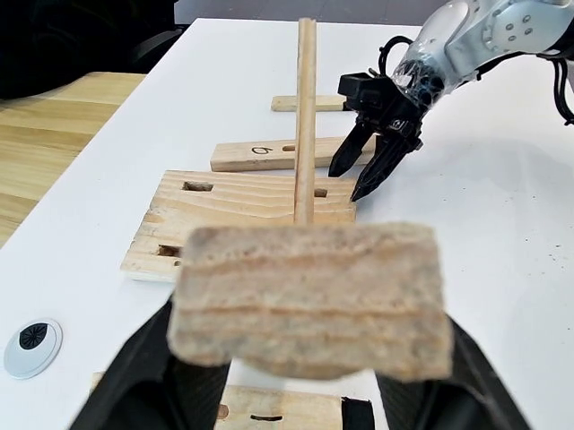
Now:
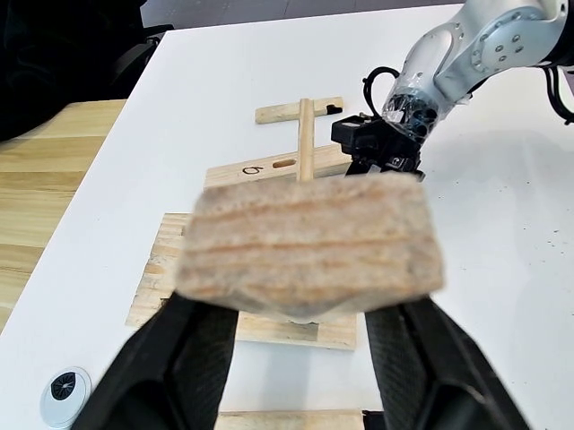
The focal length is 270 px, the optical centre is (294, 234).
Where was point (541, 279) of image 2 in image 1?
[538, 288]
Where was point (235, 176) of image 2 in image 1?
[244, 153]
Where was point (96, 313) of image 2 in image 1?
[80, 268]
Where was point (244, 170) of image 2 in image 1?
[253, 149]
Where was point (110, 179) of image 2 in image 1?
[118, 144]
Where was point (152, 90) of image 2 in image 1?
[173, 68]
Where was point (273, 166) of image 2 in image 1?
[283, 149]
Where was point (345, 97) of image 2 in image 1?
hidden
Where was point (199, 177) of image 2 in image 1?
[207, 153]
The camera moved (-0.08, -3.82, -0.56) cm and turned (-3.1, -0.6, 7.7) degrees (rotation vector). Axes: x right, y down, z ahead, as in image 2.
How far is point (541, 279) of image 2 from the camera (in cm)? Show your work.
In image 1: (538, 288)
Lens distortion: small
Corrected for the turn = (538, 288) rotated by (3.1, 0.6, -7.7) degrees = (546, 240)
Shift in y = 240 - 279 = -39 px
Pixels from centre = 240 - 234 = 6 px
Depth = (focal length · move down - pixels from centre · move ahead) / shift = (270 · (-3.82) - 6 · (-0.56)) / (-39) = (-1031.4 - (-3.36)) / (-39) = -1028.04 / (-39) = 26.4 cm
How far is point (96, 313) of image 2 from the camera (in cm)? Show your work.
In image 1: (80, 268)
Lens distortion: small
Corrected for the turn = (80, 268) rotated by (3.1, 0.6, -7.7) degrees = (92, 281)
Shift in y = 281 - 313 = -32 px
Pixels from centre = 281 - 234 = 47 px
Depth = (focal length · move down - pixels from centre · move ahead) / shift = (270 · (-3.82) - 47 · (-0.56)) / (-32) = (-1031.4 - (-26.32)) / (-32) = -1005.08 / (-32) = 31.4 cm
